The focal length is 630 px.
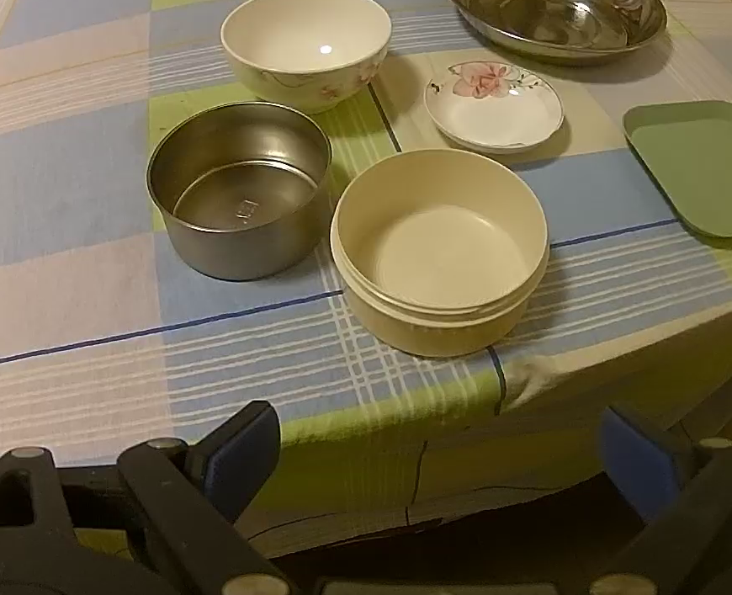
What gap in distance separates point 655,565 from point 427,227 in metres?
0.340

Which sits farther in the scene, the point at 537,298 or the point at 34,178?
the point at 34,178

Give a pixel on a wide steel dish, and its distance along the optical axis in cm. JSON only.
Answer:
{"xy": [554, 1], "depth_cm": 55.9}

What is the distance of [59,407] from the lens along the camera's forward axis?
0.327m

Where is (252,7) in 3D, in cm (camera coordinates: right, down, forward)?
(-9.4, -22.6, 45.5)

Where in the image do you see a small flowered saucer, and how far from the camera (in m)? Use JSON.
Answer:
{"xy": [495, 114], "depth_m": 0.461}

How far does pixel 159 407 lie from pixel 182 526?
27.0cm

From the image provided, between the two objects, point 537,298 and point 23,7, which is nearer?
point 537,298

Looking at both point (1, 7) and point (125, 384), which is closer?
point (125, 384)

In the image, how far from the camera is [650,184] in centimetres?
42.1

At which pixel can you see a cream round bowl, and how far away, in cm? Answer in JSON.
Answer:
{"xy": [439, 251], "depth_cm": 38.3}

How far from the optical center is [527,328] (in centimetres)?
35.5

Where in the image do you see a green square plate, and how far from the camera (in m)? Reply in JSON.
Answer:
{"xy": [719, 168], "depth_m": 0.429}

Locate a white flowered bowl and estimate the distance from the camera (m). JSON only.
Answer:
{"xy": [306, 45], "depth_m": 0.473}

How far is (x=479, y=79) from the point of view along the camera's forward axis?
47.3cm

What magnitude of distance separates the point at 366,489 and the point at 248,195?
36.7 cm

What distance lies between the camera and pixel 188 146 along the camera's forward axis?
1.317 ft

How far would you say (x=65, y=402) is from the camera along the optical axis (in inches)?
12.94

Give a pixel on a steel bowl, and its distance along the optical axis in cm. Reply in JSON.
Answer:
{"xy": [240, 189], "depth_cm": 41.5}

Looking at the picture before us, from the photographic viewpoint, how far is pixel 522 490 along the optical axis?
77.3 centimetres

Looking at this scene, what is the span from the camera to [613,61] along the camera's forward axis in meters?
0.504

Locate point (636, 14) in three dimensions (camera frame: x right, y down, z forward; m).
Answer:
(0.255, -0.272, 0.519)

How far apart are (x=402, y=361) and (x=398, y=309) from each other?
4.1cm
